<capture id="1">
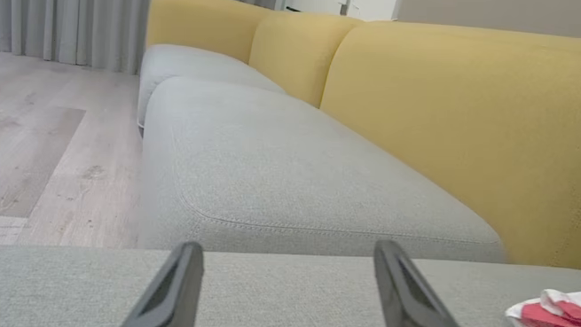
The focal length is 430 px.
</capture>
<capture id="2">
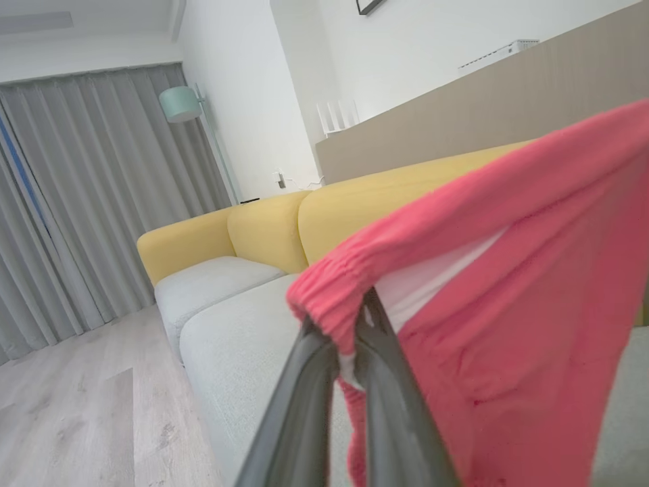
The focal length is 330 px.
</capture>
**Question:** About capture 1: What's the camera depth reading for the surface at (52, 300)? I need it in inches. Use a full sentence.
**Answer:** From the lens, the surface at (52, 300) is about 10.0 inches away.

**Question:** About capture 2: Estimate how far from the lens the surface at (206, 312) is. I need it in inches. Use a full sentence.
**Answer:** The distance between the camera and the surface at (206, 312) comes out to 48.9 inches.

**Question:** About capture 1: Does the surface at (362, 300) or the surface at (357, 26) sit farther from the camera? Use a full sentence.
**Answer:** Of the surface at (362, 300) and the surface at (357, 26), the more remote from the camera is the surface at (357, 26).

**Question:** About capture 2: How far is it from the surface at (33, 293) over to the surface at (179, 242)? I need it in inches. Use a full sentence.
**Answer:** Taking depth into account, the surface at (33, 293) and the surface at (179, 242) are 54.4 inches apart.

